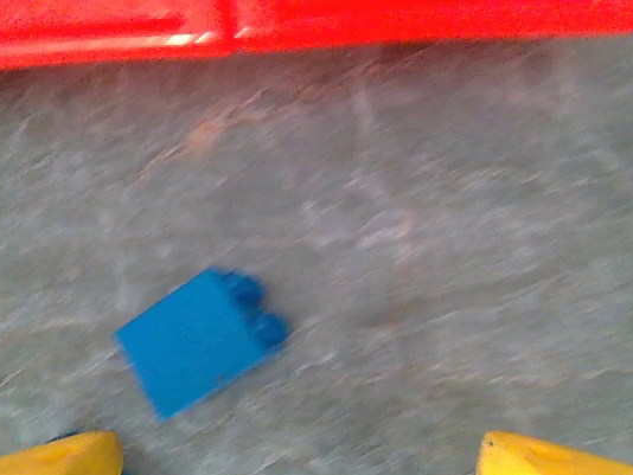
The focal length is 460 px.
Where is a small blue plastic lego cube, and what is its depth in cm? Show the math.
Pixel: (199, 341)
Edges: (138, 379), (264, 295)
Size in the image = √((264 - 138)² + (379 - 295)²) = 151 px
Actual size ≈ 5.0 cm
Depth = focal length × actual size / size in the image = 460 × 5.0 / 151 = 15.2 cm
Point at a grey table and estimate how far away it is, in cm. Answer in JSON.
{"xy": [472, 249], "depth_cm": 15.8}
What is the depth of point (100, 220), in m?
0.184
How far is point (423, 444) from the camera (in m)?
0.155
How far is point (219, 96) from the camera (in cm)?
18.0
